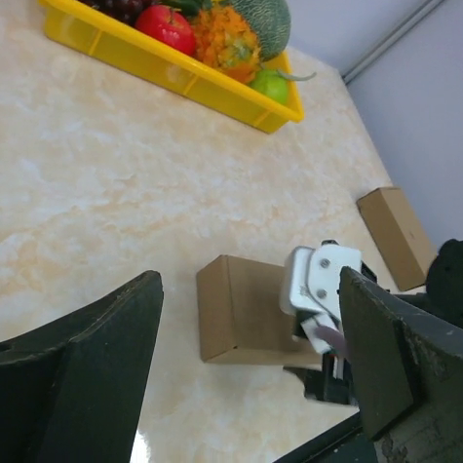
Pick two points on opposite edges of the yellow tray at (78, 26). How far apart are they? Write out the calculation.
Real span ≈ 35.4 cm
Edge pixels: (46, 17), (303, 116)
Span in pixels = √((303 - 46)² + (116 - 17)²) = 275 px
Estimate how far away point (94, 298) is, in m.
0.326
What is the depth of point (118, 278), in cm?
34.8
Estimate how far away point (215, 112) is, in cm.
55.7
